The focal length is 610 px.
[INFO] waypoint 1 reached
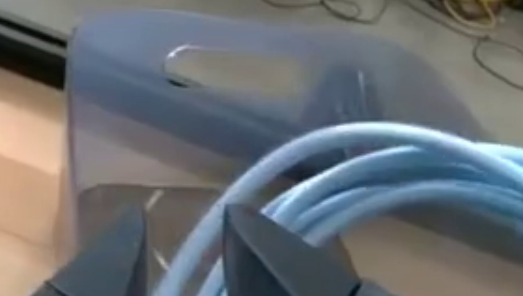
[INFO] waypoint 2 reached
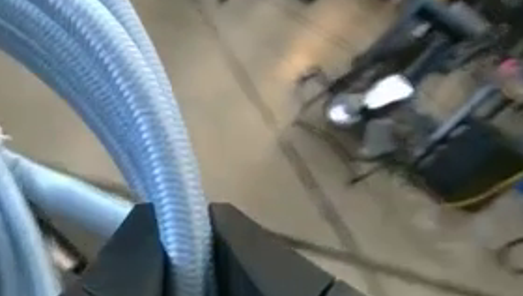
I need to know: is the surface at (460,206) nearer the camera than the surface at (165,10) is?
No
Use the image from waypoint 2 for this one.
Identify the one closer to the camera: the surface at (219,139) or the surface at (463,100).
surface at (219,139)
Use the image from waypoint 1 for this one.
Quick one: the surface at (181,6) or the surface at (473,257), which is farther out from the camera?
surface at (181,6)
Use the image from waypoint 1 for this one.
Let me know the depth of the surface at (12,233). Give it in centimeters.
22.1
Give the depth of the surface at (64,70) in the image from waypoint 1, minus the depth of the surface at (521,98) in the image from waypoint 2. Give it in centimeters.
-382.3
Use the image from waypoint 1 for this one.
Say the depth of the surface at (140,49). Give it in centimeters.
22.1
